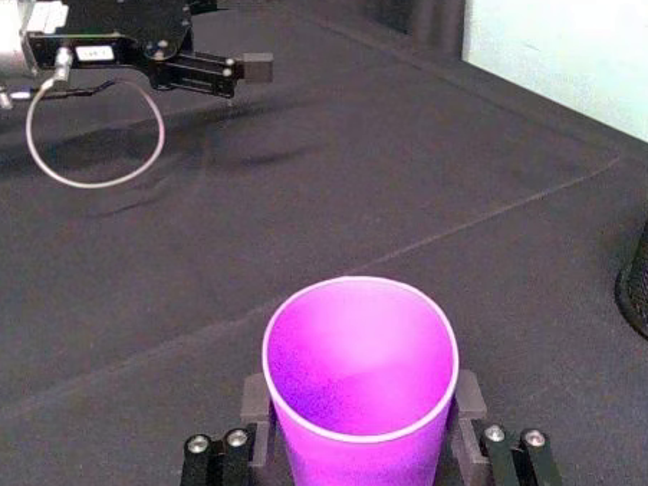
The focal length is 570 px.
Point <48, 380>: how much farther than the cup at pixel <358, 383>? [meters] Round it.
0.09 m
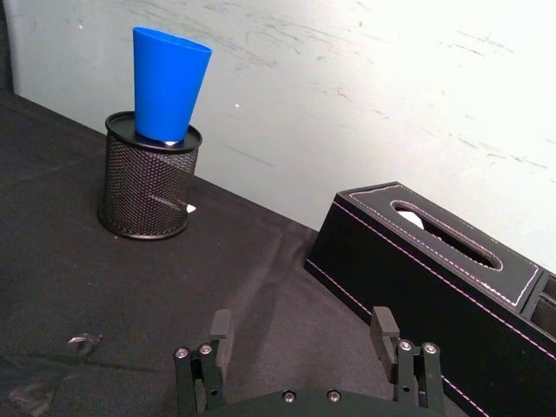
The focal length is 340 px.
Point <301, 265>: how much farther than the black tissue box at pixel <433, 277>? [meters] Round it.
0.10 m
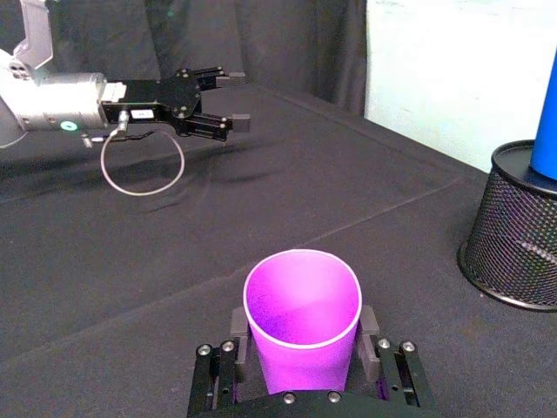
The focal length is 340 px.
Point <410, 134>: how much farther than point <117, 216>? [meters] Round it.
0.49 m
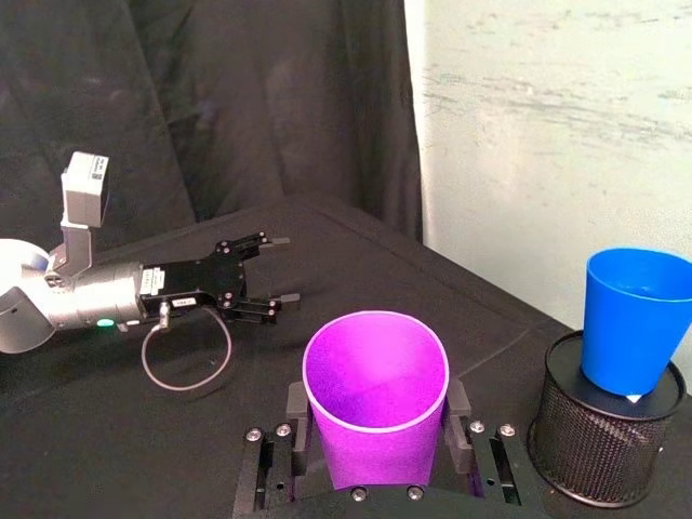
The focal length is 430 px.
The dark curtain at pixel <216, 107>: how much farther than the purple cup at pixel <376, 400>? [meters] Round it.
0.58 m
